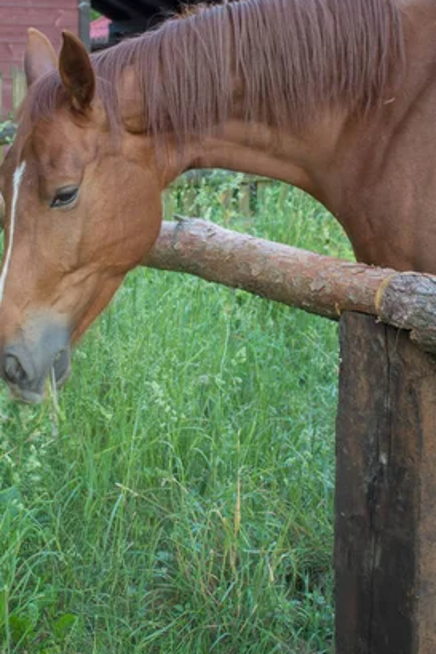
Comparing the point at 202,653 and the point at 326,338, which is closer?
the point at 202,653

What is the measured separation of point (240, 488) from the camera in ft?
10.3

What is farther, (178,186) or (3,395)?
(178,186)

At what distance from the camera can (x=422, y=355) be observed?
2.01m

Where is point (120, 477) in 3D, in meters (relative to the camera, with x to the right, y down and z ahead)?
(-0.33, 0.50, 3.13)

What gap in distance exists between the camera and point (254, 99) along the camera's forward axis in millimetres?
2684

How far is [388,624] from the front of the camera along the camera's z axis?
2.16 meters

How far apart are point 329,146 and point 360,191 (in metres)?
0.18

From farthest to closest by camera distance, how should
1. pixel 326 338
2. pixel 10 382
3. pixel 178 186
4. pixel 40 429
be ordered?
pixel 178 186
pixel 326 338
pixel 40 429
pixel 10 382

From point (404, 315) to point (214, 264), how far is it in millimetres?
1041

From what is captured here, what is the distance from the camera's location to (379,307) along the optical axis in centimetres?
203

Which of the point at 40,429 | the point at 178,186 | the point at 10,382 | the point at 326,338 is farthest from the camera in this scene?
the point at 178,186

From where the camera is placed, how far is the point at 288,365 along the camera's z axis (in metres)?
4.21

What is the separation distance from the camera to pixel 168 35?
8.55 ft

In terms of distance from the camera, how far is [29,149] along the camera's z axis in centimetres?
239

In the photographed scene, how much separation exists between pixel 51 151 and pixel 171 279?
2.28 meters

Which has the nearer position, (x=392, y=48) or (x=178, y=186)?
(x=392, y=48)

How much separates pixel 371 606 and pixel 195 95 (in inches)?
55.8

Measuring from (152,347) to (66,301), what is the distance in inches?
46.7

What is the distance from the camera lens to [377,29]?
2629 mm

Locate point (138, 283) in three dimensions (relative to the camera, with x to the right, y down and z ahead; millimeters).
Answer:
(-378, -204, 4385)

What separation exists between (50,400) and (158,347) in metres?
0.85

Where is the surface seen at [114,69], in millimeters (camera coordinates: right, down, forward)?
(-291, -719, 2557)
